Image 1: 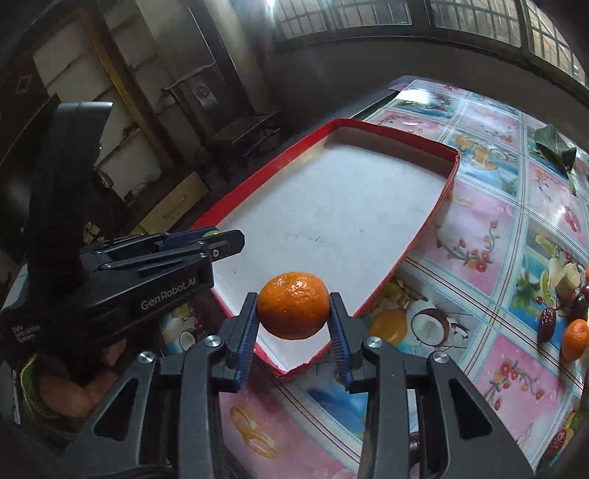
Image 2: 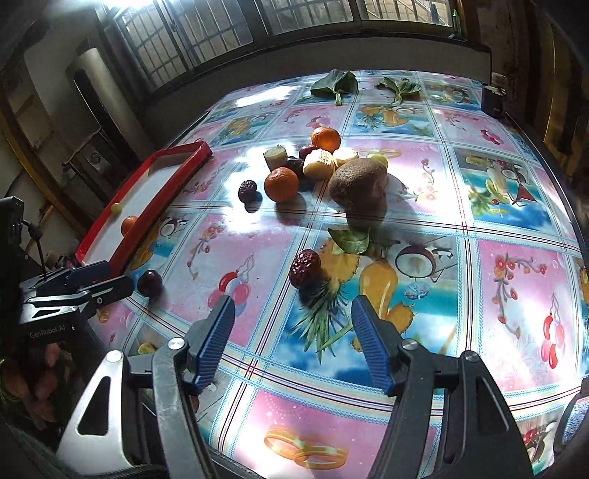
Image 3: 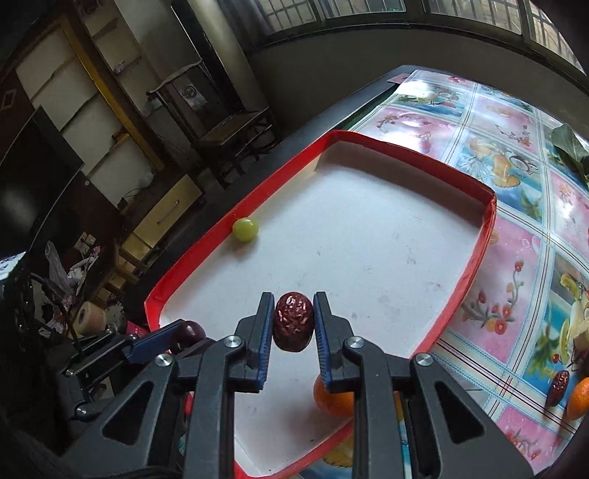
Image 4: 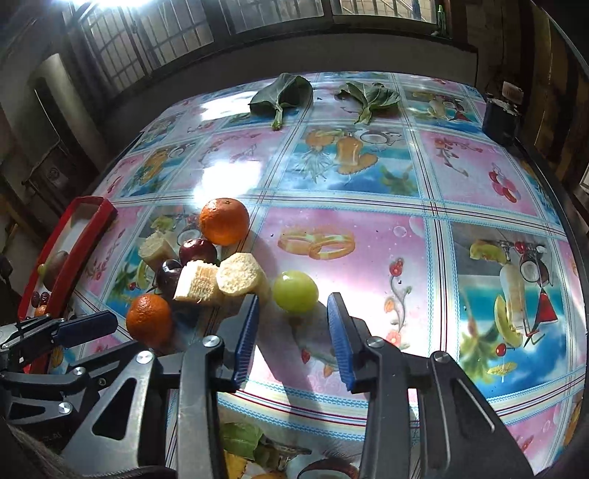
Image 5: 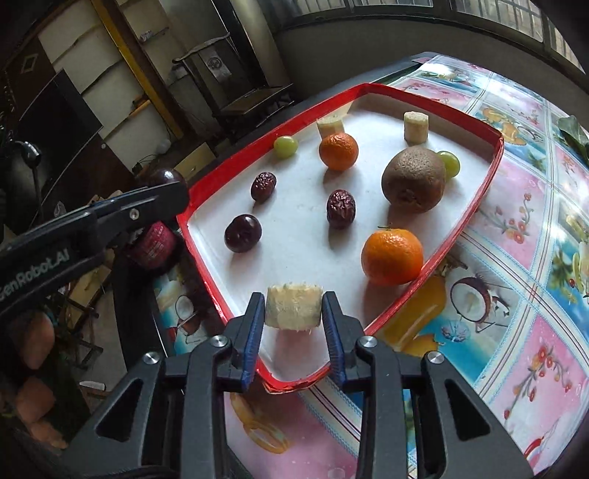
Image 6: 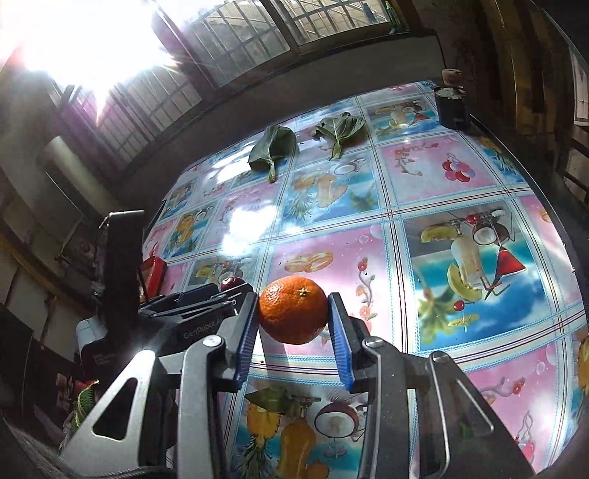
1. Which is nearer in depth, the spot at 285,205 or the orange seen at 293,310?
the orange seen at 293,310
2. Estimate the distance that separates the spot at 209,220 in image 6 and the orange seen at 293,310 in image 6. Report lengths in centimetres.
32.9 cm
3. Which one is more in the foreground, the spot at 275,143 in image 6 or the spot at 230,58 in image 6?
the spot at 275,143 in image 6
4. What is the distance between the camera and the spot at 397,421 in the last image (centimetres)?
3.9 cm
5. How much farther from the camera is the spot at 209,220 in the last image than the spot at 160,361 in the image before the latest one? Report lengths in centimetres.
33.3 cm
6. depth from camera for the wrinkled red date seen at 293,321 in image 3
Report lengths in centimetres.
10.4 cm
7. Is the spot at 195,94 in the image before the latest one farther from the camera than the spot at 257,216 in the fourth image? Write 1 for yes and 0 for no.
1
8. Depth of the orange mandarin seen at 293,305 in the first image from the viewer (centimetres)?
10.2 cm
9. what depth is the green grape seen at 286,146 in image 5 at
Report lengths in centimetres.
22.5 cm
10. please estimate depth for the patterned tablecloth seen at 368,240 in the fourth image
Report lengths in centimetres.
15.0 cm
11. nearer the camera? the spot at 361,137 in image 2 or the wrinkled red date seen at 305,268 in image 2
the wrinkled red date seen at 305,268 in image 2
